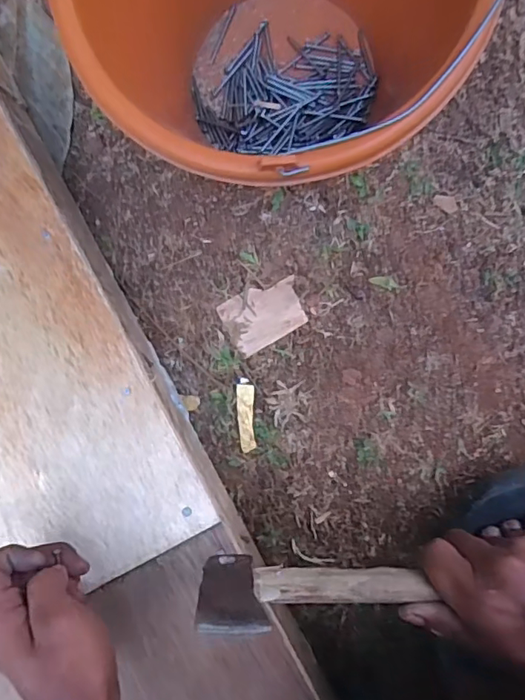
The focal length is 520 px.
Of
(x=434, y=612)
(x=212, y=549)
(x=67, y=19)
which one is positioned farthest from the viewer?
(x=212, y=549)

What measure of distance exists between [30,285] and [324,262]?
238mm

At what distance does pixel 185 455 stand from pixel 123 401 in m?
0.06

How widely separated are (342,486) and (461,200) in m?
0.26

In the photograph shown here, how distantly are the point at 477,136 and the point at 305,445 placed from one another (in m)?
0.30

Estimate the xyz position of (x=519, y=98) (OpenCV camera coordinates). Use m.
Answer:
(0.215, -0.210, 0.438)

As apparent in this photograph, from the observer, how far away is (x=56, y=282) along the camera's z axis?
1.324 feet

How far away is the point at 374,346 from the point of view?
0.45m

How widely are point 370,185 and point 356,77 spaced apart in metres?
0.09

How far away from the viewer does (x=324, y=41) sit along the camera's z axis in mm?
442

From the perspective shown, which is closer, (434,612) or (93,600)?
(434,612)

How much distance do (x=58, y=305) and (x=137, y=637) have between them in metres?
0.26

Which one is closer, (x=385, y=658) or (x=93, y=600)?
(x=93, y=600)

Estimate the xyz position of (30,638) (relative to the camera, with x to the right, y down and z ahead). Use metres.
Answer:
(-0.139, 0.173, 0.316)

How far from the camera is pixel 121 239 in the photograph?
1.536ft

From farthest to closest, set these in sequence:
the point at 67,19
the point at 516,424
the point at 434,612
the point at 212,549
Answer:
the point at 516,424
the point at 212,549
the point at 434,612
the point at 67,19

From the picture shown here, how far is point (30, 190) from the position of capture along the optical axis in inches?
16.03

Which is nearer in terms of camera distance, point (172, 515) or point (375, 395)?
point (172, 515)

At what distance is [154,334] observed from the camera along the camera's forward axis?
0.46 metres

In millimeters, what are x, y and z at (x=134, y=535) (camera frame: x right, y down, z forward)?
(-97, 140, 398)

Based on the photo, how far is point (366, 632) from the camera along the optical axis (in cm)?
44.6

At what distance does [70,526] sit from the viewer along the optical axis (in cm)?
40.2

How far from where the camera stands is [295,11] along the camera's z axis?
0.44 m
